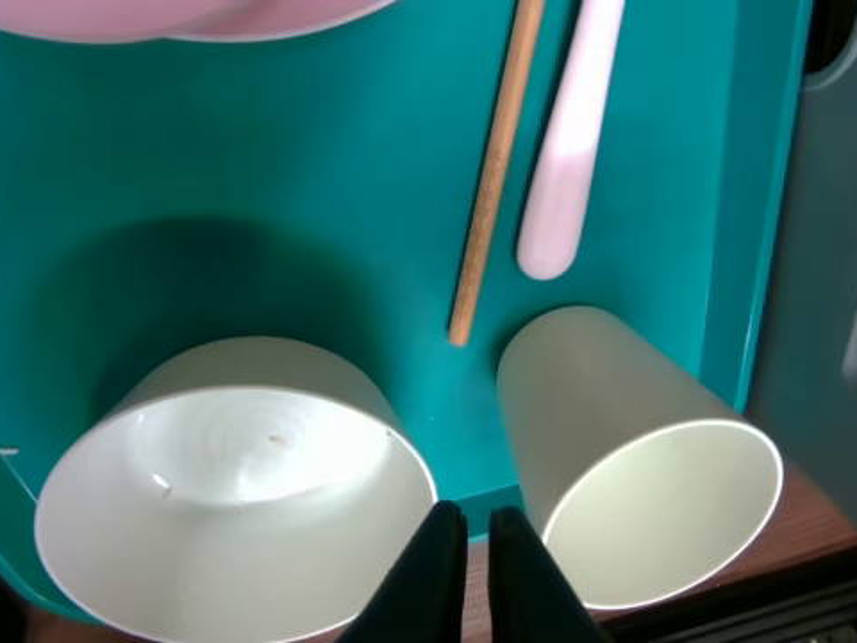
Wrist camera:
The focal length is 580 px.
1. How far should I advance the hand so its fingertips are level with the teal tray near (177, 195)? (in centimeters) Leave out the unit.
10.0
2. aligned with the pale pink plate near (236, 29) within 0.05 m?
no
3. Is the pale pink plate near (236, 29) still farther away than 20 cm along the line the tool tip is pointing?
no
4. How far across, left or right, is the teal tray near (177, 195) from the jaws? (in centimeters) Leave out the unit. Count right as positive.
-8.9
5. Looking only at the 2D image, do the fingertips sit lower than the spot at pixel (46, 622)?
no
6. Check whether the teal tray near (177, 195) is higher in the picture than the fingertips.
yes
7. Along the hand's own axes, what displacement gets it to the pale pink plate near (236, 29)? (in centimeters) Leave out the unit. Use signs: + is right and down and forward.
(-5.6, -7.5, 8.1)
